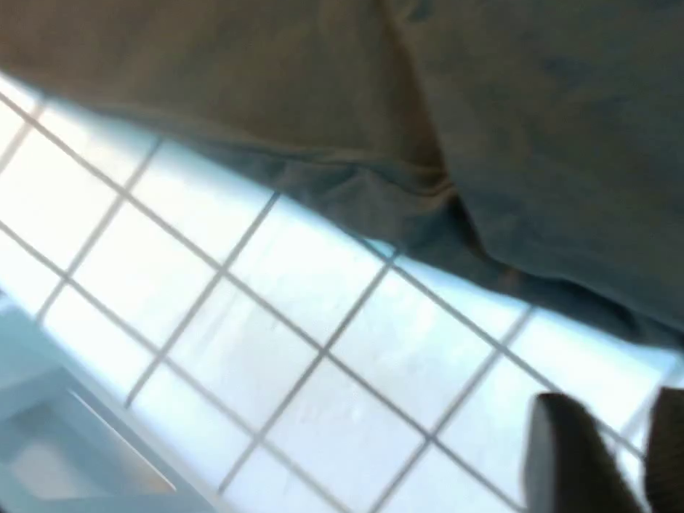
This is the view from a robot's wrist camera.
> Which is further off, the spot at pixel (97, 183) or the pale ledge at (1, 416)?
the pale ledge at (1, 416)
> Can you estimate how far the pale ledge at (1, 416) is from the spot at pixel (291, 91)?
248 millimetres
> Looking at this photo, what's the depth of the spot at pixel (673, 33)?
214 millimetres
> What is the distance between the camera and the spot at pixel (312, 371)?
240 millimetres
